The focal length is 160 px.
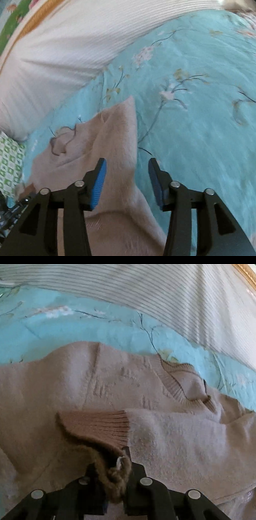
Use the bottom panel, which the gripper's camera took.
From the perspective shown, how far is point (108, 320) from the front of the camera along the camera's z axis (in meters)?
0.300

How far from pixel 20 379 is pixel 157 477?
6.56 inches

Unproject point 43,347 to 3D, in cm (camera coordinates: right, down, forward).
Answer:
(-12.3, -7.0, 20.3)

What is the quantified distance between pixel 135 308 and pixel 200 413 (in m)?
0.321

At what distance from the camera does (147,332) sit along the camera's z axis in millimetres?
339

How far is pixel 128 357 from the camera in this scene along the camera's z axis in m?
0.234

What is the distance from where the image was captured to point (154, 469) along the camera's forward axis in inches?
5.20

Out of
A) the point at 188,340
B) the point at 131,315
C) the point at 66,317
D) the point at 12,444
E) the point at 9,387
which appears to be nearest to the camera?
the point at 12,444

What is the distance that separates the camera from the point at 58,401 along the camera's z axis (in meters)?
0.132

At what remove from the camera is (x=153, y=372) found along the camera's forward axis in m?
0.247

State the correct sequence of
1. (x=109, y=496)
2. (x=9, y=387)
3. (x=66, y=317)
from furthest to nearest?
1. (x=66, y=317)
2. (x=9, y=387)
3. (x=109, y=496)

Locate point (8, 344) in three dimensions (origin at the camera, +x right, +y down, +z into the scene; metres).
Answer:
(-0.175, -0.078, 0.177)

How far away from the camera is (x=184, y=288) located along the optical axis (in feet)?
1.140

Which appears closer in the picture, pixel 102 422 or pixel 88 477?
pixel 88 477

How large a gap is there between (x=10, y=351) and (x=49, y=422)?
146mm

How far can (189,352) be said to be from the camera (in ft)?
1.280

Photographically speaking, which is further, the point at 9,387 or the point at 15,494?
the point at 9,387

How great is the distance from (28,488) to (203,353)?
51.8 cm

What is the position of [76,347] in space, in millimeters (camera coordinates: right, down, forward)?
(-63, -57, 181)

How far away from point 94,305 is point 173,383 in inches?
9.68

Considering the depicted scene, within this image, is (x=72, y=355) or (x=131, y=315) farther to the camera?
(x=131, y=315)

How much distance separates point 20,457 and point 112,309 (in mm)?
352

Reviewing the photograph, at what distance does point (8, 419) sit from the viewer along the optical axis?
10.5 centimetres
